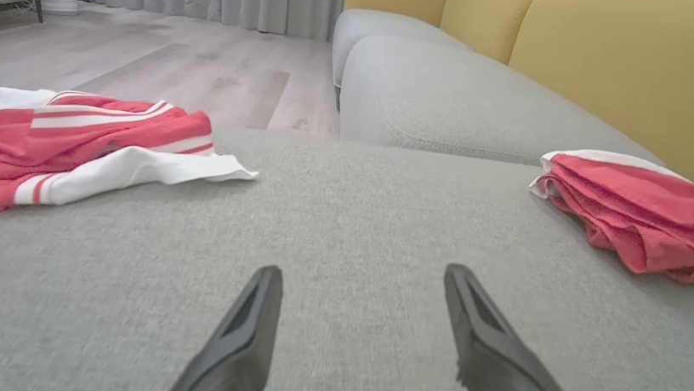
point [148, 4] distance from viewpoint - 353.1 centimetres
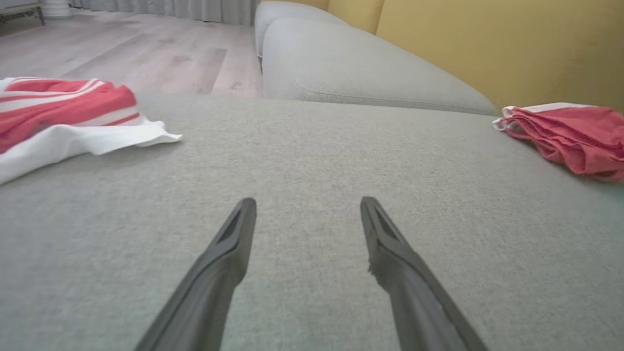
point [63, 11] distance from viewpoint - 228.8 centimetres
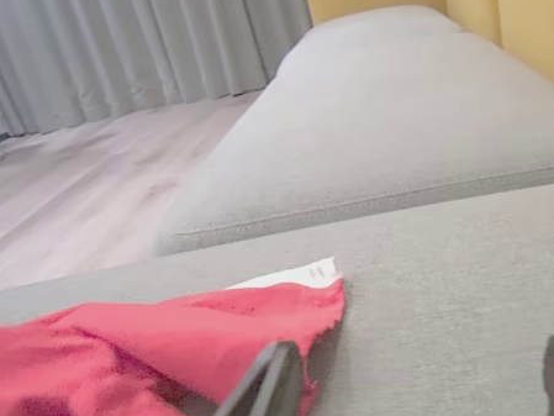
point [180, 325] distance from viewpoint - 27.6 centimetres
